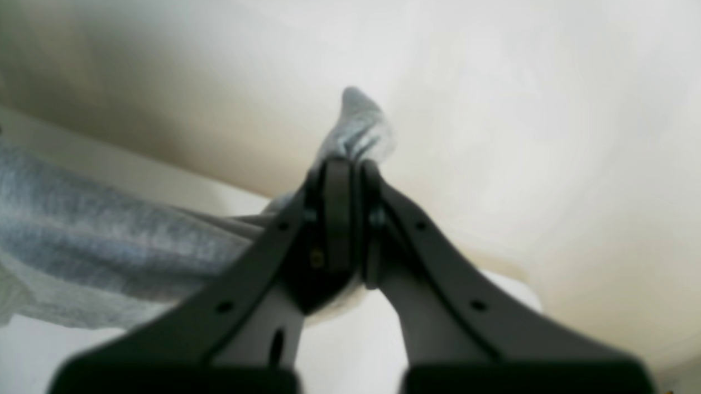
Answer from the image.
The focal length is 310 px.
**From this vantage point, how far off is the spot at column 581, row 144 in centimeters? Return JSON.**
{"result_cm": 43.0}

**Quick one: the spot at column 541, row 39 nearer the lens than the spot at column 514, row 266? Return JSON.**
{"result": true}

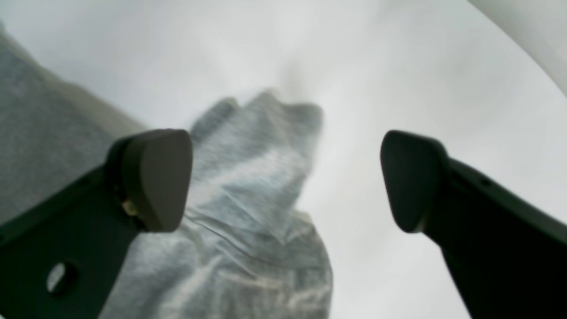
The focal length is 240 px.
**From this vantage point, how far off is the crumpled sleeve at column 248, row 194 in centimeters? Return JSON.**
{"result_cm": 24.1}

